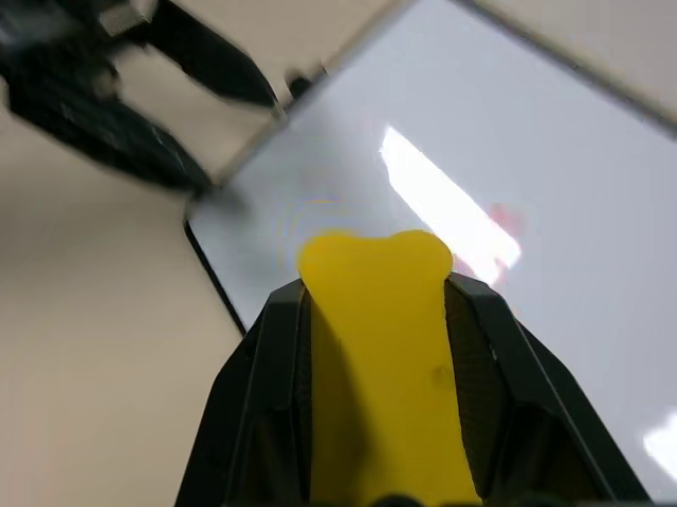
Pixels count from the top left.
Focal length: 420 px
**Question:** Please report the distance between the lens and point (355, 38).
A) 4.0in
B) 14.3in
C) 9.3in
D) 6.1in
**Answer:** C) 9.3in

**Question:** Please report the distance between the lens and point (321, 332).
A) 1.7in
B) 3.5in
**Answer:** B) 3.5in

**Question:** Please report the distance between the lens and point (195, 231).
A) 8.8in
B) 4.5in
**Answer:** A) 8.8in

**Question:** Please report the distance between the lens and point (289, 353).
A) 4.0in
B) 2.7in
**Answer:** B) 2.7in

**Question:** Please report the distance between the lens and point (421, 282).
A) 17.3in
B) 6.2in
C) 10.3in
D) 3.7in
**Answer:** D) 3.7in

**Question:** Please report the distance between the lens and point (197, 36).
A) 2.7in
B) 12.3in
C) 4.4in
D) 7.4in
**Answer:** D) 7.4in

